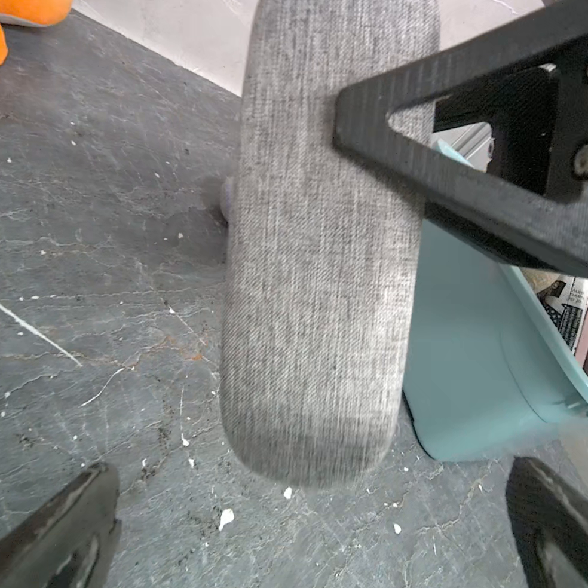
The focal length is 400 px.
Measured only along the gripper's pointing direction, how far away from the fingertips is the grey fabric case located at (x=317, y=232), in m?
The grey fabric case located at (x=317, y=232) is 0.047 m ahead.
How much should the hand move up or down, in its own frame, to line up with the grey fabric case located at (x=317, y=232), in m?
The TCP, moving up or down in the end effector's frame to center on the grey fabric case located at (x=317, y=232), needs to go 0.043 m up.
